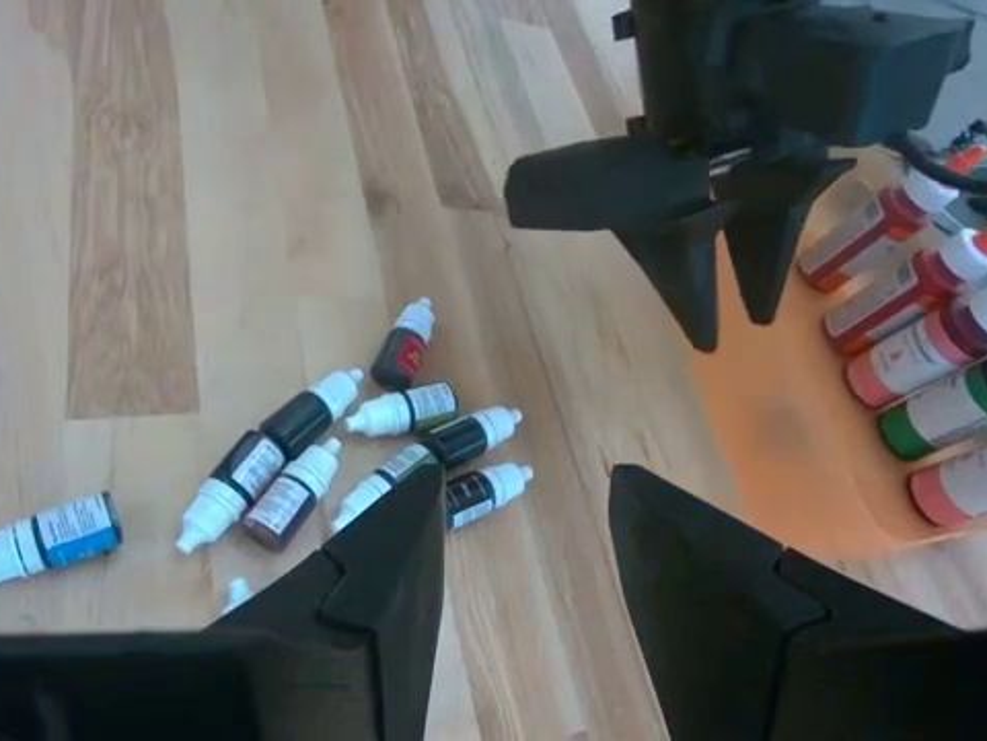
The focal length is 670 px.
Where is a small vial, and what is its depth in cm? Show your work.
Pixel: (72, 532)
Edges: (22, 520), (39, 571)
Size in pixels = √((39 − 22)² + (571 − 520)²) = 54 px
Real size ≈ 1.7 cm
Distance = focal length × real size / size in pixels = 670 × 1.7 / 54 = 21.1 cm
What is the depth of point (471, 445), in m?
0.28
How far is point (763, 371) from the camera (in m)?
0.40
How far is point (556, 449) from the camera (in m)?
0.32
